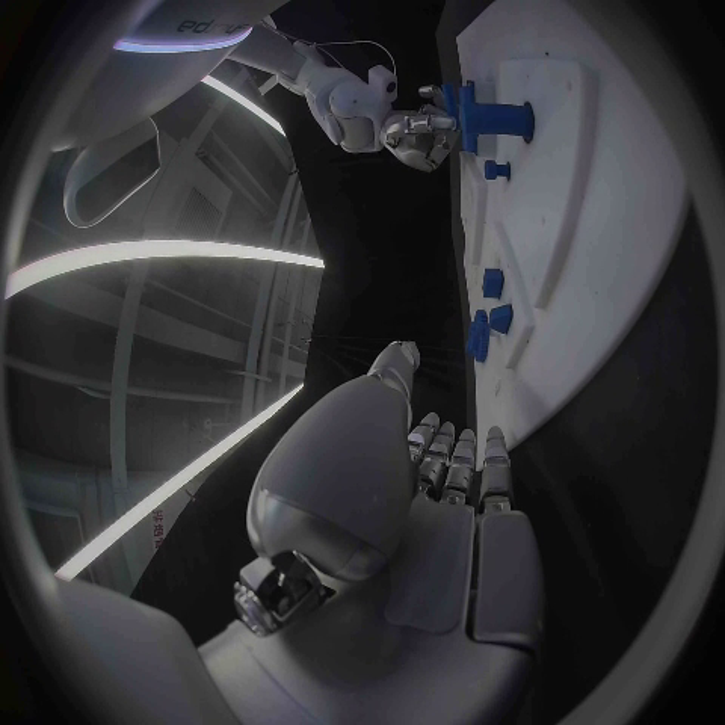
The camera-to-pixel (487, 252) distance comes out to 0.225 metres.
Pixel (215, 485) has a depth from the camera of 0.816 metres.
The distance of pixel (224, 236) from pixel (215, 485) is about 2.211 metres.
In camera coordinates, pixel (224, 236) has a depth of 1.906 metres.
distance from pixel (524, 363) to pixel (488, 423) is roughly 0.113 metres
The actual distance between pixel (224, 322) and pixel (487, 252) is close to 2.621 metres.
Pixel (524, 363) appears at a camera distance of 0.130 metres.
